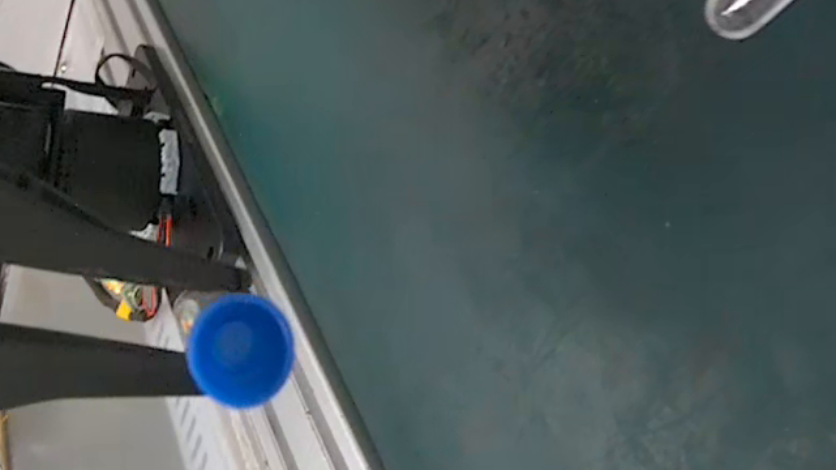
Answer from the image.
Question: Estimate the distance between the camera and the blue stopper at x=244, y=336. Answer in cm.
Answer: 17.2 cm or so.

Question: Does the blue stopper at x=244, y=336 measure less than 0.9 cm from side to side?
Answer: No.

